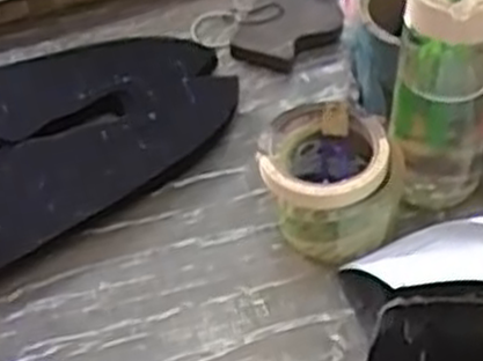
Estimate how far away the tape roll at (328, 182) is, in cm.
68.9
